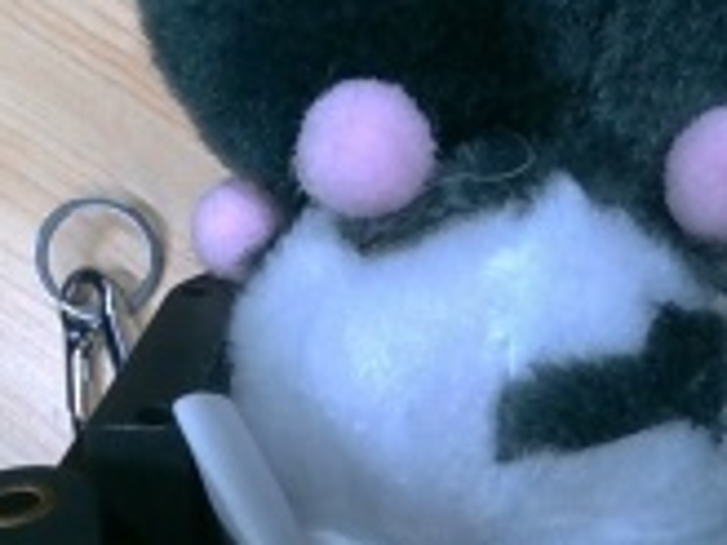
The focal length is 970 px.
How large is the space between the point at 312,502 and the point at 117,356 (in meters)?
0.16

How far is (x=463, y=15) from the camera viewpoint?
0.07 metres

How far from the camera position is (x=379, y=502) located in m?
0.08

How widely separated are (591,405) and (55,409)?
0.636 feet

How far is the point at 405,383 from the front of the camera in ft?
0.24

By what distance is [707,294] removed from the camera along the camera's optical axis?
79 millimetres

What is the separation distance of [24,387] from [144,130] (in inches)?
2.81

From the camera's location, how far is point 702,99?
0.07 metres

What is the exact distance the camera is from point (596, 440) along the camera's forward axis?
74mm

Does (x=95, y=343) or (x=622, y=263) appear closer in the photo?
(x=622, y=263)

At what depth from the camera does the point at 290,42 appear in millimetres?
76

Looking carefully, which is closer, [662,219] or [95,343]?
[662,219]

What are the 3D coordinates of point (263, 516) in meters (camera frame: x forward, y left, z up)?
(0.076, 0.008, -0.019)

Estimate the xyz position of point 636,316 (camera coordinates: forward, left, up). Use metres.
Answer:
(0.075, -0.021, -0.003)

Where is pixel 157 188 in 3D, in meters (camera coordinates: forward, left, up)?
(0.242, 0.051, 0.021)

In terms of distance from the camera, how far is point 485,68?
74 millimetres

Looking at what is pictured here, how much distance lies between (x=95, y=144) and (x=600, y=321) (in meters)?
0.20

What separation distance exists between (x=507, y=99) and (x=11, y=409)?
0.664 ft

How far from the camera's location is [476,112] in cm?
7.5
